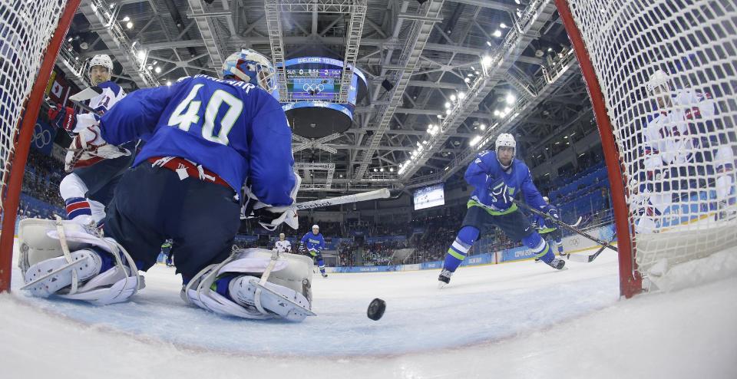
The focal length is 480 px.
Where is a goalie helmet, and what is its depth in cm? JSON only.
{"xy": [251, 70], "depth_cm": 234.5}
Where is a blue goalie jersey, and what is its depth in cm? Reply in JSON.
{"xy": [211, 132], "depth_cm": 195.2}
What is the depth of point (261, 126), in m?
2.062
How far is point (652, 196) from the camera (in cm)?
153.7
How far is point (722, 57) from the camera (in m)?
1.366
